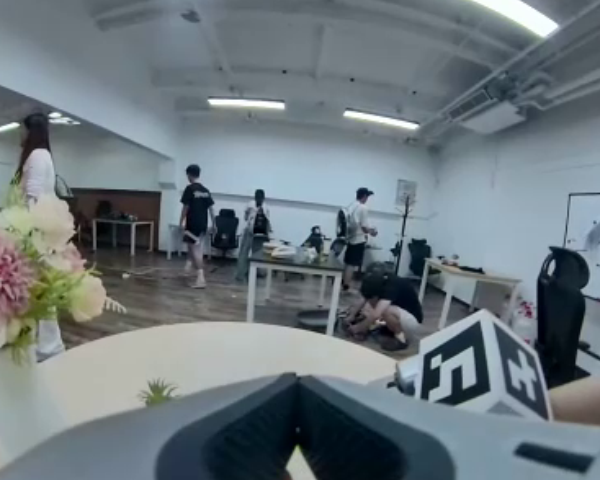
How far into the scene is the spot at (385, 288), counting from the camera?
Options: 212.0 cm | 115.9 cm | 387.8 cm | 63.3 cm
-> 212.0 cm
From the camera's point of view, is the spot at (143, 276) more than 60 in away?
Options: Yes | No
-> Yes
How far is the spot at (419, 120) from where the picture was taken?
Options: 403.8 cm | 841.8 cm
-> 403.8 cm
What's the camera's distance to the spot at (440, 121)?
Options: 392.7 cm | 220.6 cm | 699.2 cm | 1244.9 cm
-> 392.7 cm
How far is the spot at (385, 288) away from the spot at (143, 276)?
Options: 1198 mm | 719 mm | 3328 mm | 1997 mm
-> 3328 mm
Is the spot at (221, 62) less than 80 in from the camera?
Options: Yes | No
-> No
